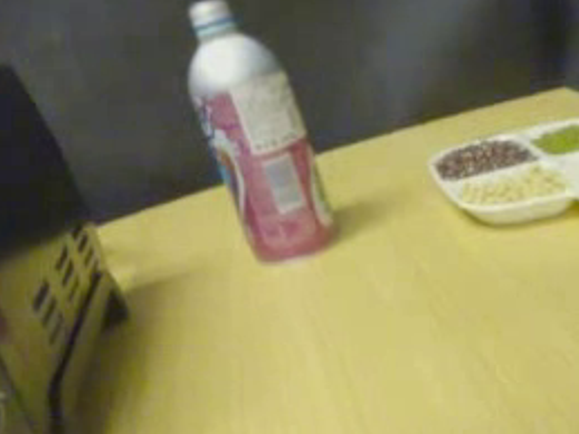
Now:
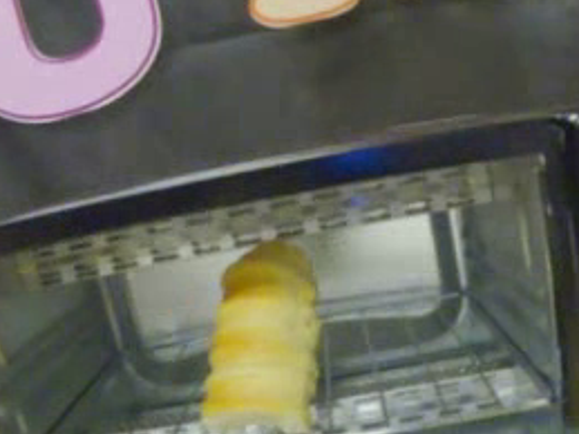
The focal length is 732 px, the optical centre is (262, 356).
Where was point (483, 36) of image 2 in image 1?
out of view
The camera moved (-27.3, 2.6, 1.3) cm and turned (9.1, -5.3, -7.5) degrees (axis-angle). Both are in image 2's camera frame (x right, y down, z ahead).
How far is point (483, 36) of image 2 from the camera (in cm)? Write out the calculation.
Match in image 1: out of view, so can't triangulate
Estimated depth ≈ 66.1 cm
